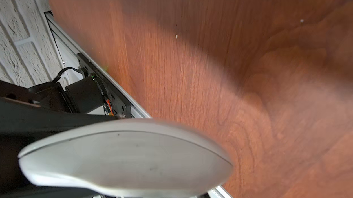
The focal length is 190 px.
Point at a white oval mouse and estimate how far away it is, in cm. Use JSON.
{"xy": [124, 161], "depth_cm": 8.1}
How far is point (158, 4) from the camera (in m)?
0.172
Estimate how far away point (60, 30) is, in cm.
48.0
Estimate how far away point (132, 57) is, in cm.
25.5
